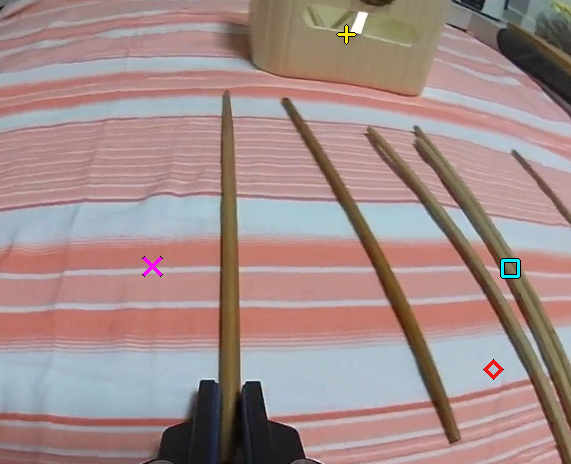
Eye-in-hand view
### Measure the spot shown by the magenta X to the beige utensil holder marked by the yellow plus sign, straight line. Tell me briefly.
Looks like 242 millimeters.

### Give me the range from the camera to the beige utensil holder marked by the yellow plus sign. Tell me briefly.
I'd estimate 283 millimeters.

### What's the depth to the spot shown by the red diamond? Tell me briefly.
Estimated at 144 millimeters.

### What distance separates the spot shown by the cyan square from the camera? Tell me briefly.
Somewhere near 188 millimeters.

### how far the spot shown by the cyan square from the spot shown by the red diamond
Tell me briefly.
Estimated: 67 millimeters.

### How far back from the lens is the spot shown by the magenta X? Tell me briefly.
I'd estimate 152 millimeters.

